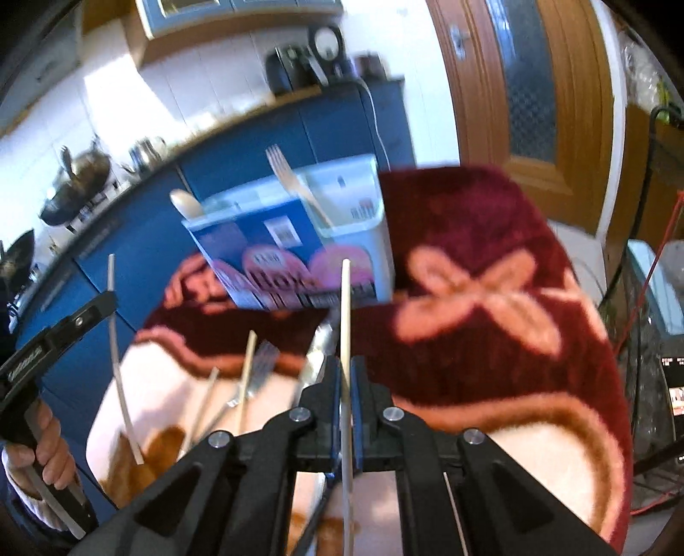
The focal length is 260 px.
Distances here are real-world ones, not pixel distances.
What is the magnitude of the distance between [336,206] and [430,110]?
1.366 metres

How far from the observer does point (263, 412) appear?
0.611ft

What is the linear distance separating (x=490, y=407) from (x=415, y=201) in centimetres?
29.0

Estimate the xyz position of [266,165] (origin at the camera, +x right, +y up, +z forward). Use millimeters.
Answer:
(-247, 426, 751)

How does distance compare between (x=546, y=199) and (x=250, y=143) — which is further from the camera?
(x=546, y=199)

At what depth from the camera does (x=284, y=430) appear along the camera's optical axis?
0.226 ft

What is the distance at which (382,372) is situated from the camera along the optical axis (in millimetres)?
185

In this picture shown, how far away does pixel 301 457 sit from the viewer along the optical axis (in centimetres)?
6.3

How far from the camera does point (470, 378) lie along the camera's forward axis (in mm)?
161

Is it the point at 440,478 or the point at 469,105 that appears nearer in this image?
the point at 440,478

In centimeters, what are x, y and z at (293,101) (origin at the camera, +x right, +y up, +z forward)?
(-16.7, 67.3, 70.6)

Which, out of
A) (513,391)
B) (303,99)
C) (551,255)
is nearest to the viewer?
(513,391)

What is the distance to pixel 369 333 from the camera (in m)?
0.212

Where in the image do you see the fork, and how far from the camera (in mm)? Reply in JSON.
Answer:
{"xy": [260, 372], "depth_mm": 209}

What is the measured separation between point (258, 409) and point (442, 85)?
4.994 ft

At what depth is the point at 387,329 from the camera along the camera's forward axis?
21.0cm

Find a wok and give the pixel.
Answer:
(79, 182)

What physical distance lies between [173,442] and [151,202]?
0.620 meters

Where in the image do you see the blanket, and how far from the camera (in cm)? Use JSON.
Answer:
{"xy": [491, 342], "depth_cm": 17.2}

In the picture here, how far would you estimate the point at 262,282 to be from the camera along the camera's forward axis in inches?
9.24
